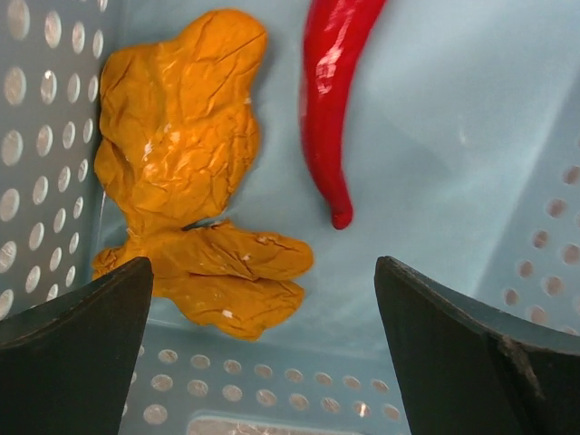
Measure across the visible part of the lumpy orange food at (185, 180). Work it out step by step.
Actual span ≈ 11.0 cm
Opposite edges: (157, 44), (215, 325)
Span in the image = √((215 − 157)² + (325 − 44)²) = 287 px
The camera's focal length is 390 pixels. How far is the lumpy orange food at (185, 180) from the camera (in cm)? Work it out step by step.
Depth = focal length × actual span / span in the image = 390 × 11.0 / 287 = 14.9 cm
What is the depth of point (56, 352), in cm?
8.1
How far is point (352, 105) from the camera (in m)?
0.17
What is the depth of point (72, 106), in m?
0.12
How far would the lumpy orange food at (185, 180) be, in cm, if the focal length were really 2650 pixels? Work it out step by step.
Depth = focal length × actual span / span in the image = 2650 × 11.0 / 287 = 101.6 cm
